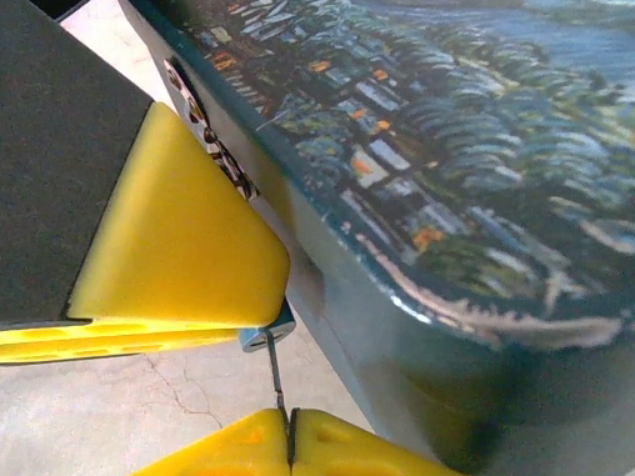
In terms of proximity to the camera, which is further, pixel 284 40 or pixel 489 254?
pixel 284 40

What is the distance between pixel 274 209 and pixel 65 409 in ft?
0.664

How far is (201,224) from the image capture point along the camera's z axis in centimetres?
7.4

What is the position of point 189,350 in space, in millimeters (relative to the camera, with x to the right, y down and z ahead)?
(-56, 49, 210)

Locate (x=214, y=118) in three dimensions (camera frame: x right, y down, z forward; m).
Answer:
(-0.020, -0.023, 0.094)

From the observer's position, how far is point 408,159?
0.063 meters

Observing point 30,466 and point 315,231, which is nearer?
point 315,231

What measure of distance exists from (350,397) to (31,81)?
0.450ft

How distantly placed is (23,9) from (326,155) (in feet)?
0.161

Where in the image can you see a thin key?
(278, 384)

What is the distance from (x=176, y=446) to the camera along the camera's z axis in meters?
0.190

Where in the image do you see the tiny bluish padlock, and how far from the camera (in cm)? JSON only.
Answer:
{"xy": [269, 329], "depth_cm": 9.4}

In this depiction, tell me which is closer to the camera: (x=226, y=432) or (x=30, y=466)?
(x=226, y=432)

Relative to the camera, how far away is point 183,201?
0.071 m

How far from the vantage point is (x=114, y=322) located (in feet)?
0.218

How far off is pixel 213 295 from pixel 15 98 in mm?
39

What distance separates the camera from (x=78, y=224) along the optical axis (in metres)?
0.063

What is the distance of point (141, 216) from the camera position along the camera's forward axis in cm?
6.6

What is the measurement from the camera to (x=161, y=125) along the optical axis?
0.233 feet
